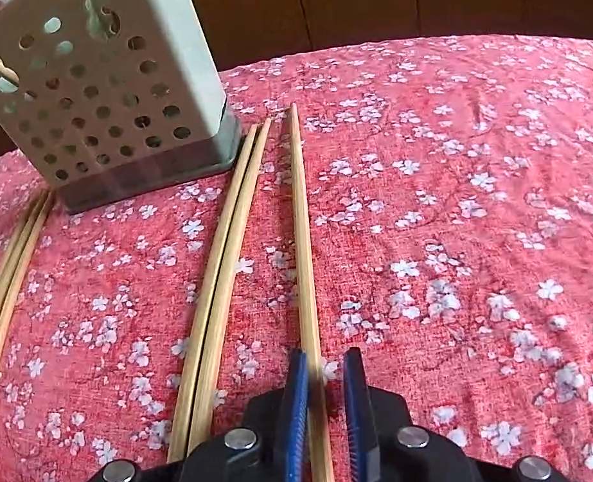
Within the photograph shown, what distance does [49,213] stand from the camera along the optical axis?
0.252 meters

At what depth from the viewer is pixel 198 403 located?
129mm

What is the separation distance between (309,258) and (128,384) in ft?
0.306

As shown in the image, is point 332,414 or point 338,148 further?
point 338,148

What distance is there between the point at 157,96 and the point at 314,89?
0.381ft

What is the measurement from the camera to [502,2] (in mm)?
1065

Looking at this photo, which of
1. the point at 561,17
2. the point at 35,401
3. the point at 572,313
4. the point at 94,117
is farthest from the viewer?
the point at 561,17

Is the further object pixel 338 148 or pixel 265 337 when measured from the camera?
pixel 338 148

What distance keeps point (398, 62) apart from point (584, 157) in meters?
0.153

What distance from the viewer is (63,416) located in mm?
142

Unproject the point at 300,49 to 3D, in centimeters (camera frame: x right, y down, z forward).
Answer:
(0.4, -65.8, 125.1)

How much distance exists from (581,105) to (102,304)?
1.001 feet

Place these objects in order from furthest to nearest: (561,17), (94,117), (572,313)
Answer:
(561,17) > (94,117) > (572,313)

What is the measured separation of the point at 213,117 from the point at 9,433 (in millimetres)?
199

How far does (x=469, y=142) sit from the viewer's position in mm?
193

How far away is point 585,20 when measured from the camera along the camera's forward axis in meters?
1.044

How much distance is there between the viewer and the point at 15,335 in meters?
0.183

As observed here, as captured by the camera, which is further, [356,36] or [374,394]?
[356,36]

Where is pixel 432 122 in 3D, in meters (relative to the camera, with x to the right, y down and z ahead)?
(0.076, -0.069, 0.211)

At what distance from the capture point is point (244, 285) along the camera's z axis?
0.165 m

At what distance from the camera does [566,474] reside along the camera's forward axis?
8.6cm

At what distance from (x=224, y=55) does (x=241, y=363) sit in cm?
132.8

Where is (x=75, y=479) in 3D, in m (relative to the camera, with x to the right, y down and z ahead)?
(-0.093, 0.095, 0.122)
